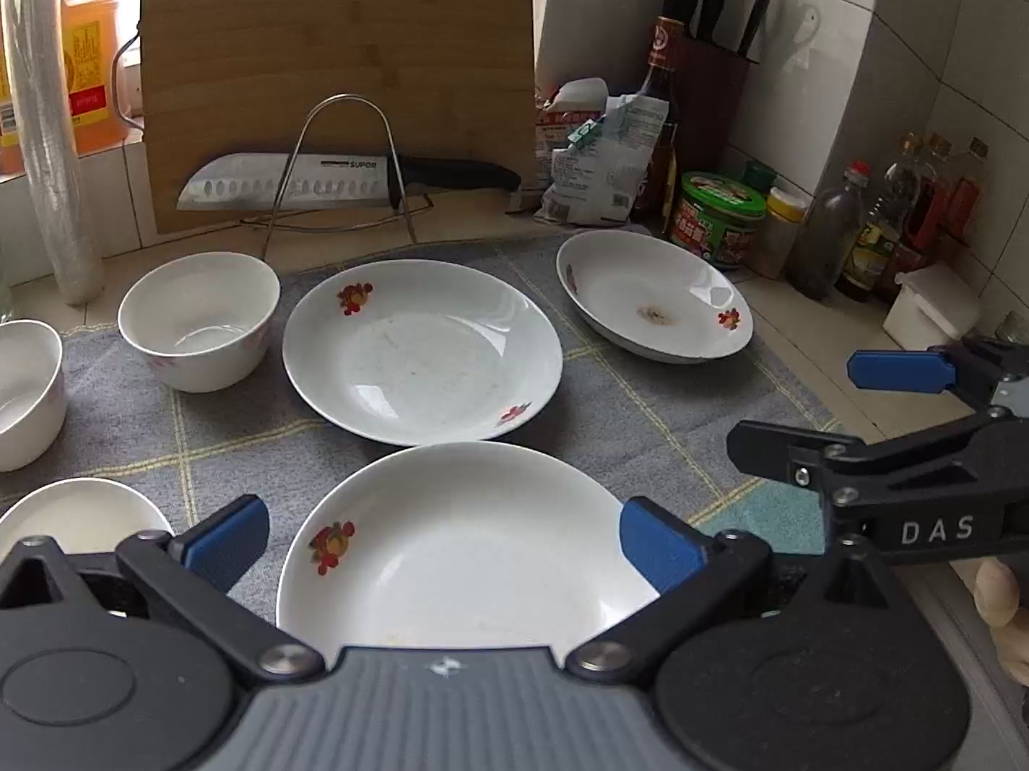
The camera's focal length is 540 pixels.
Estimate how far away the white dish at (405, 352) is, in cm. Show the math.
Physical size ≈ 18.1 cm
Edges: (285, 363), (558, 339)
Size in the image = √((558 − 285)² + (363 − 339)²) = 274 px
Distance = focal length × physical size / size in the image = 540 × 18.1 / 274 = 35.7 cm
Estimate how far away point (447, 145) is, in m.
0.456
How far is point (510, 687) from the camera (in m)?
0.055
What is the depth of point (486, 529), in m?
0.280
